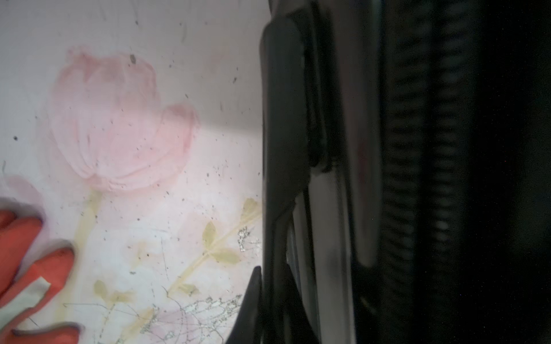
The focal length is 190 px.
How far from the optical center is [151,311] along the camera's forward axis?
192mm

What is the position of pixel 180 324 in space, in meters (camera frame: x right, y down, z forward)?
(-0.096, 0.151, 0.199)

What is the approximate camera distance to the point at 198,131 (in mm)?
163

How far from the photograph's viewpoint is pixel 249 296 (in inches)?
2.90

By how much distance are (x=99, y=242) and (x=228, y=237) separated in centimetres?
11.3

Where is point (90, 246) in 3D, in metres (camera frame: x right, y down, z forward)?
(-0.163, 0.065, 0.172)

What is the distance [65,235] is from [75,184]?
0.046 meters

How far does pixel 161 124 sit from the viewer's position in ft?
0.522

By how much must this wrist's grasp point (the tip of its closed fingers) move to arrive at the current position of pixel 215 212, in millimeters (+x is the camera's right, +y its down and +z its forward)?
(-53, -12, 84)

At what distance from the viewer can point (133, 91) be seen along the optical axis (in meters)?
0.152

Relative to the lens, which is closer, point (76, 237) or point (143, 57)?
point (143, 57)

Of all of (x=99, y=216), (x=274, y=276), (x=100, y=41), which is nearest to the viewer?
(x=274, y=276)

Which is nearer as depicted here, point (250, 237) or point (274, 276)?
point (274, 276)

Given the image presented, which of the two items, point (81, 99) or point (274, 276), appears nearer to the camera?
point (274, 276)

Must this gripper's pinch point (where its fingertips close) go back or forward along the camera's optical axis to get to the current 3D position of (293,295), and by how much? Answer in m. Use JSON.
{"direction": "back", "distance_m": 0.022}

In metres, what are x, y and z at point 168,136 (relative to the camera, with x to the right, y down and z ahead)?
(-0.087, -0.025, 0.161)

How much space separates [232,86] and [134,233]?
0.150 metres

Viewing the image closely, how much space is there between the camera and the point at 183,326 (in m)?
0.200

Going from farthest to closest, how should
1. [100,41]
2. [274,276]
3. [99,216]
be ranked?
1. [99,216]
2. [100,41]
3. [274,276]

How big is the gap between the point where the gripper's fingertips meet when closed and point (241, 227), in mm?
95

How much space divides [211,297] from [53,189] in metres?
0.165

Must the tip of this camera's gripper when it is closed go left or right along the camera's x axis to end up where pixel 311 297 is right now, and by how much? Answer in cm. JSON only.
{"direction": "right", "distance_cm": 2.3}

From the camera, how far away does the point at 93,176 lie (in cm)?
16.1

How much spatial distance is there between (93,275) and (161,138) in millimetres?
137

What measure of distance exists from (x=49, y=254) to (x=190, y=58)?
201mm

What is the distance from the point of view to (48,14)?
0.137m

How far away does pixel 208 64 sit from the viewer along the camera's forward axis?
0.506ft
